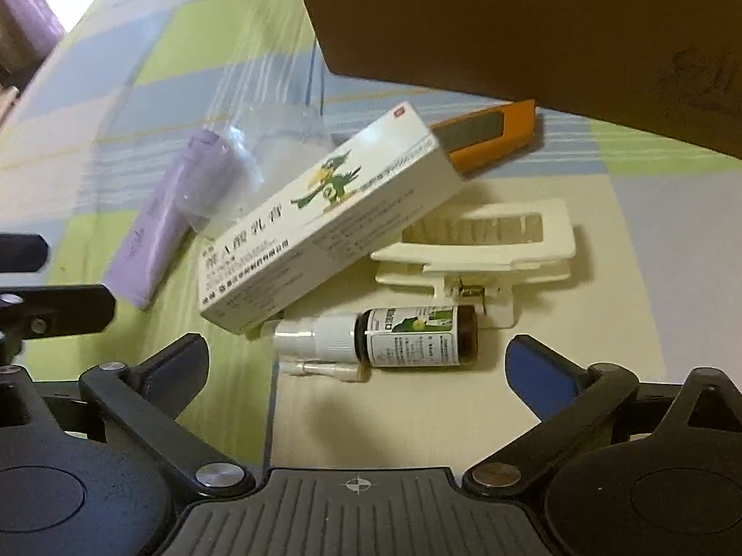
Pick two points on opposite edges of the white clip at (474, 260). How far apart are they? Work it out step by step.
True span ≈ 4.3 cm
Endpoints: (471, 206), (477, 309)
Span in the image = √((477 − 471)² + (309 − 206)²) = 103 px
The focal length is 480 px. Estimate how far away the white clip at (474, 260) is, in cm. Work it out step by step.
Distance = focal length × true span / span in the image = 480 × 4.3 / 103 = 20.0 cm
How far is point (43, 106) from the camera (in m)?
0.420
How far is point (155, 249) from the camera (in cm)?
24.8
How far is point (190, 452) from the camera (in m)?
0.062
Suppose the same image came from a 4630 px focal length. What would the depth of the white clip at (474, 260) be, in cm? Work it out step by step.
Distance = focal length × true span / span in the image = 4630 × 4.3 / 103 = 193.3 cm
